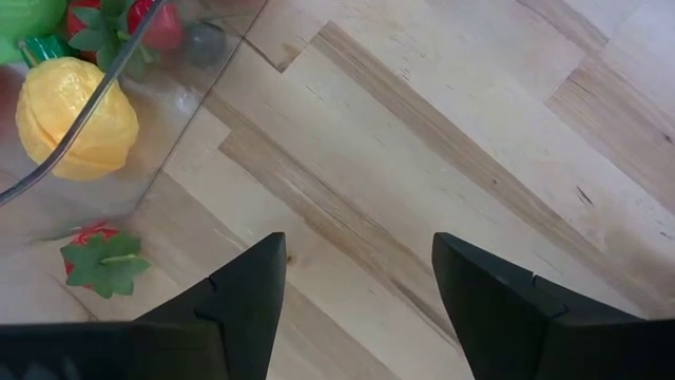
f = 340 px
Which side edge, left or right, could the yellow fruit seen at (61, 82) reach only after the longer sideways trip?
right
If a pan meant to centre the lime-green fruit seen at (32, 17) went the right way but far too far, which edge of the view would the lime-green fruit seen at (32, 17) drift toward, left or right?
right
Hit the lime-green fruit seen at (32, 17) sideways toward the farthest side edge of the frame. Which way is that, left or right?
right
